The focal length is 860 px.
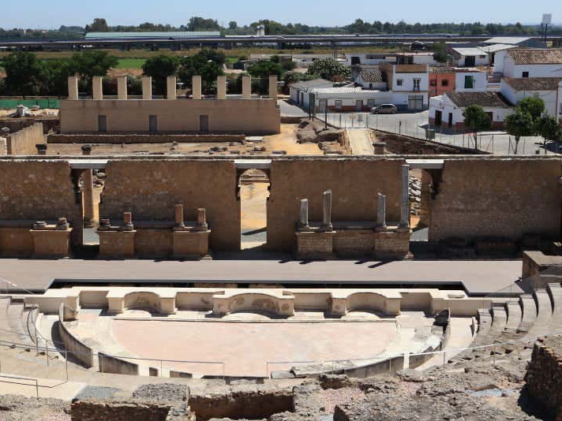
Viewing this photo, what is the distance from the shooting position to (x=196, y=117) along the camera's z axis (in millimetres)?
53005

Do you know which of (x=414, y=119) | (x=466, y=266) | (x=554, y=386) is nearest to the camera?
(x=554, y=386)

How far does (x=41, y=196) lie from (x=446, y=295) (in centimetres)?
1490

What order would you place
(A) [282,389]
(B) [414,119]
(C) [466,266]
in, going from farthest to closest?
(B) [414,119]
(C) [466,266]
(A) [282,389]

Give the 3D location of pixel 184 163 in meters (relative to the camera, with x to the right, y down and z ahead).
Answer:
(-3.44, -1.67, 30.34)

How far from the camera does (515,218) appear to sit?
30.9 m

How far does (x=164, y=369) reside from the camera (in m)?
19.5

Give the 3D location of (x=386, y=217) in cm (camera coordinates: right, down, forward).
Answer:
(385, 24, 3131)

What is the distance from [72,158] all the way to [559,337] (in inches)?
870

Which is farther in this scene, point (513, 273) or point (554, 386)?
point (513, 273)

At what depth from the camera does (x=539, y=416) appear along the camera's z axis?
38.7 ft

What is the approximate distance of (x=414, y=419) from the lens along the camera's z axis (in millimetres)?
10134

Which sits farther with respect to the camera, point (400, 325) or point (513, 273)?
point (513, 273)

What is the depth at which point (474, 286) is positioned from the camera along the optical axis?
2611 cm

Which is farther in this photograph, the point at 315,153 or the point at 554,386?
the point at 315,153

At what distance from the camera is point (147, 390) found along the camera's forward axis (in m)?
14.2

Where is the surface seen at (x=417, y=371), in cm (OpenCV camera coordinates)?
(269, 317, 1685)

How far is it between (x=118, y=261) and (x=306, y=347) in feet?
33.7

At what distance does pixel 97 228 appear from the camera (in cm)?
3077

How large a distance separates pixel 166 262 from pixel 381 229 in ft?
24.5

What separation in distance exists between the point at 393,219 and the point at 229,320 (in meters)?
10.2

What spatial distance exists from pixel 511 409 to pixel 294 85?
64478mm

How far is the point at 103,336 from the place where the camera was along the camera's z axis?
2189 centimetres
